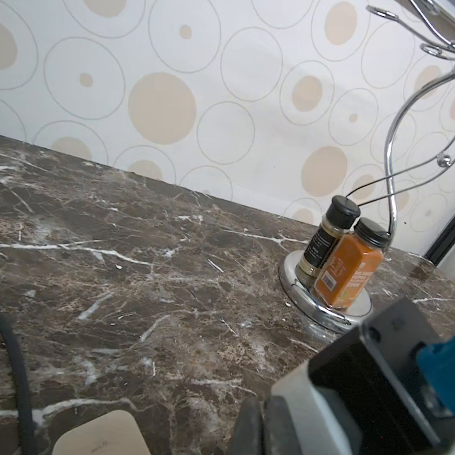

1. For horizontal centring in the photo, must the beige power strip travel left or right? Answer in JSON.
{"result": "right"}
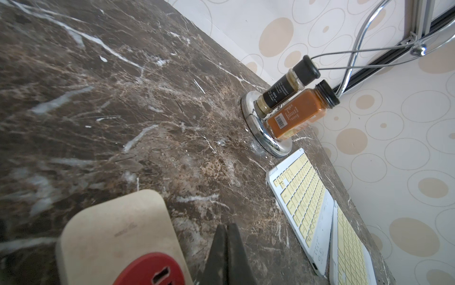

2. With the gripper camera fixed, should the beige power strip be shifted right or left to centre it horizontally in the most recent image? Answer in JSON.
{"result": "right"}
